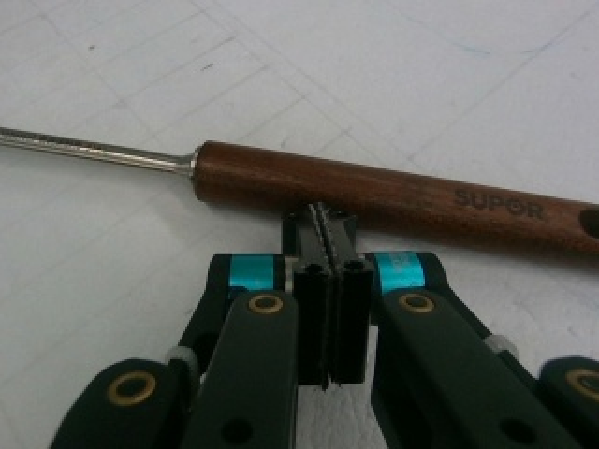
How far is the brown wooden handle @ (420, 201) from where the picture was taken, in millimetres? 108 millimetres
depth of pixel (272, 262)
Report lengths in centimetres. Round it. 8 centimetres
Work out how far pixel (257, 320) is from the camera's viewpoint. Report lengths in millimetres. 64 millimetres
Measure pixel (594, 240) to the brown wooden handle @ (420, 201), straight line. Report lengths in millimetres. 44 millimetres
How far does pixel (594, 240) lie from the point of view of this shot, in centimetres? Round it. 11 centimetres
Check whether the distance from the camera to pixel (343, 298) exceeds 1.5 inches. Yep
